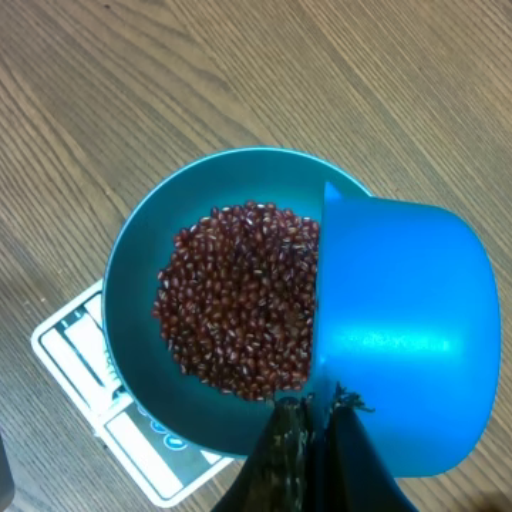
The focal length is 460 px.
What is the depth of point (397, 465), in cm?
10.2
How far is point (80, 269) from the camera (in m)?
0.331
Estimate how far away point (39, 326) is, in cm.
30.9
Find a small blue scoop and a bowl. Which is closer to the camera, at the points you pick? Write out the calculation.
Small blue scoop: pixel (407, 343), depth ≈ 9.5 cm
Bowl: pixel (268, 175), depth ≈ 28.2 cm
Compare the depths: 9.5 < 28.2
Closer: small blue scoop
